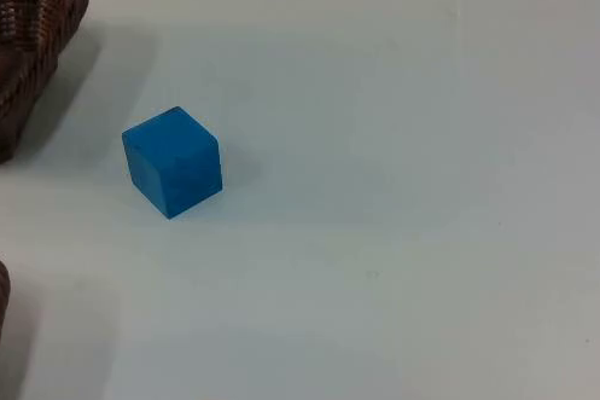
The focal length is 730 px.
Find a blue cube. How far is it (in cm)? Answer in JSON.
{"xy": [174, 162], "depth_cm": 49.4}
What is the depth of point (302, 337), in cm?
45.6
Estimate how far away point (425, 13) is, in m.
0.682
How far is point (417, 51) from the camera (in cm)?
64.5
